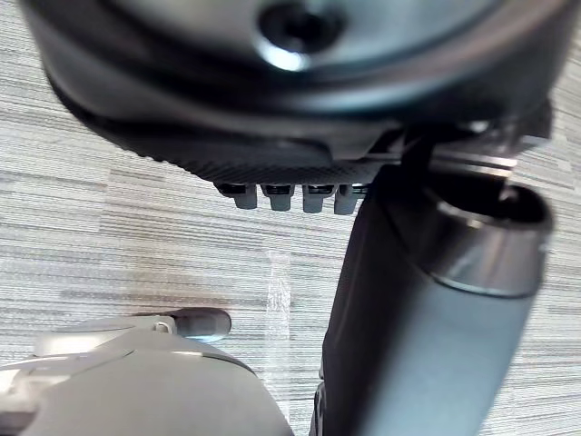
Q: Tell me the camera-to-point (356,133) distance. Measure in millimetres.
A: 54
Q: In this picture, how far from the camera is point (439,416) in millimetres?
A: 44
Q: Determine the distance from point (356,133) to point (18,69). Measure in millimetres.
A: 743
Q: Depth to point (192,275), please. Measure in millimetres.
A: 522
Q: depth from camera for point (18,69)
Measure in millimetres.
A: 482
